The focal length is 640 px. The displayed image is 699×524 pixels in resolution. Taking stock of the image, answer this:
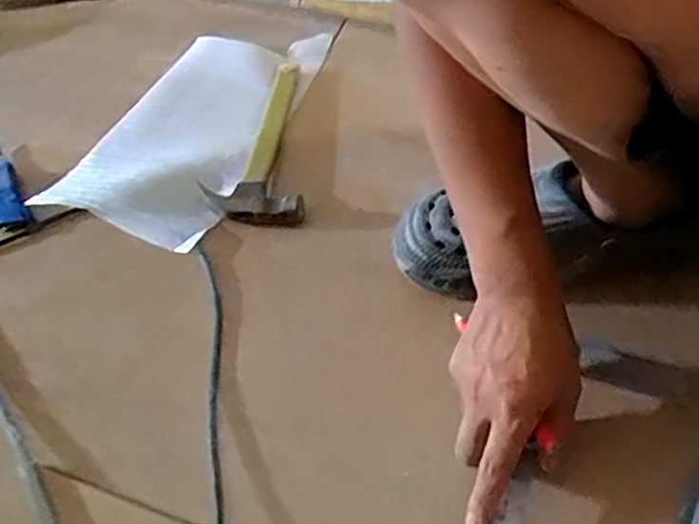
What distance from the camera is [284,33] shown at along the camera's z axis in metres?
0.93

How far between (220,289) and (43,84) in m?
0.50

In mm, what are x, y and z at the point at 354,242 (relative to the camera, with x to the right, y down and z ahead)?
(6, -21, 670)

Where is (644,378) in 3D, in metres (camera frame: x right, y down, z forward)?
(0.234, 0.092, 0.494)

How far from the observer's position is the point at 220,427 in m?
0.54

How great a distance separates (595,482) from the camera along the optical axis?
1.546 feet

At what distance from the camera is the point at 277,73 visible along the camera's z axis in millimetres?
847

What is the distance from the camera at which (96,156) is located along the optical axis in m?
0.78

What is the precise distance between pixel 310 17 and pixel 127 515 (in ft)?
2.33

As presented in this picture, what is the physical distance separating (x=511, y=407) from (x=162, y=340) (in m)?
0.36

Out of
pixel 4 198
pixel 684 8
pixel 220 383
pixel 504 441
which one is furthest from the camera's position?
pixel 4 198

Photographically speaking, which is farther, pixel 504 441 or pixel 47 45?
pixel 47 45

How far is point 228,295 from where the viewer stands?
2.084 feet

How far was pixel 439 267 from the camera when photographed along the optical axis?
0.58 meters

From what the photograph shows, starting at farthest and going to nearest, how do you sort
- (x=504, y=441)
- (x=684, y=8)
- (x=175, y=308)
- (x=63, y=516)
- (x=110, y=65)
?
1. (x=110, y=65)
2. (x=175, y=308)
3. (x=63, y=516)
4. (x=504, y=441)
5. (x=684, y=8)

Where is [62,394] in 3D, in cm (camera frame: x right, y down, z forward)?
(-24.8, 11.5, 58.1)

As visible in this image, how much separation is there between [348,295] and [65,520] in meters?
0.29

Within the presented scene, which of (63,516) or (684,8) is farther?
(63,516)

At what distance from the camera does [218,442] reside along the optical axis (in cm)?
53.5

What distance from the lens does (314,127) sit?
777 millimetres

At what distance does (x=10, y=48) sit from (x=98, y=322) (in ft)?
1.87

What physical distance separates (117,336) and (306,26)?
0.54m
